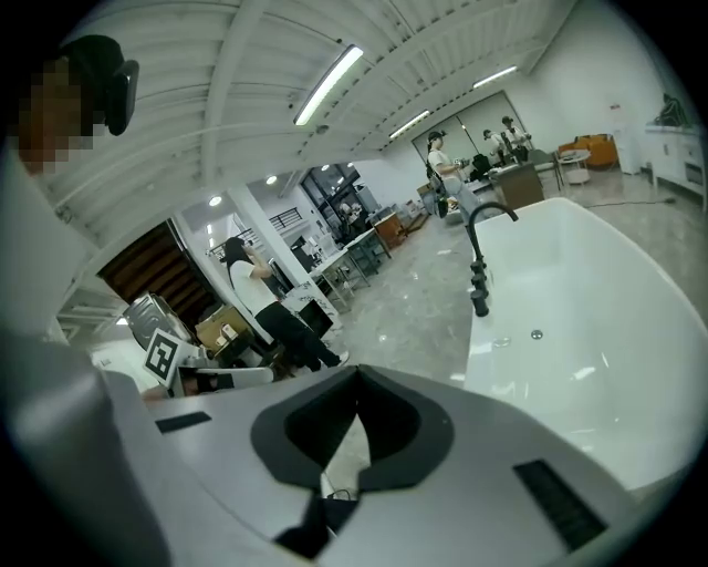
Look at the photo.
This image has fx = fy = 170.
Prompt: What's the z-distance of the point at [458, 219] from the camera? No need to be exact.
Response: 2.9 m

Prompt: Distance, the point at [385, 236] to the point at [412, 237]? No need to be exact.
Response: 0.7 m

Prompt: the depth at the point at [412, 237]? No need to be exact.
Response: 4.1 m

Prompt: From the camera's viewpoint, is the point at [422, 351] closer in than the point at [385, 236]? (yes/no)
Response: yes

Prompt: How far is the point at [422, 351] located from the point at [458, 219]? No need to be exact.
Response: 2.9 m

